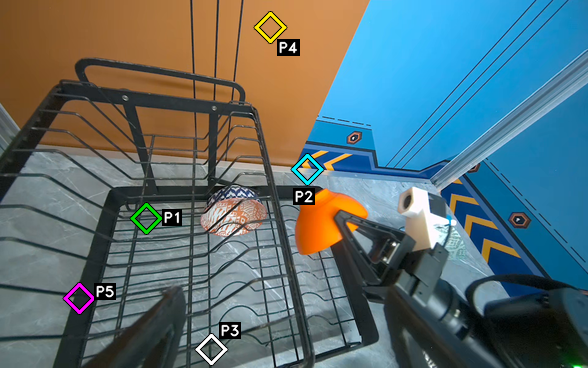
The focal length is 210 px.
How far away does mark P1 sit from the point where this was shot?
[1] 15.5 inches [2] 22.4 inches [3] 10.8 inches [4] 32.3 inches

1

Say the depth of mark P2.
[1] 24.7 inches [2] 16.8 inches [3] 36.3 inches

1

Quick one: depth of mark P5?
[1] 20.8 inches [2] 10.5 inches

2

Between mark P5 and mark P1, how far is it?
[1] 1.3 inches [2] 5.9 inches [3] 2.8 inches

2

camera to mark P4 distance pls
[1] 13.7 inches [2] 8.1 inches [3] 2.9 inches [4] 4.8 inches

1

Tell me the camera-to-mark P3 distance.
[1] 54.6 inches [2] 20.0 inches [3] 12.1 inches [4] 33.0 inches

3

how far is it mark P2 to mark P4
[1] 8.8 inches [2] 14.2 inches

2

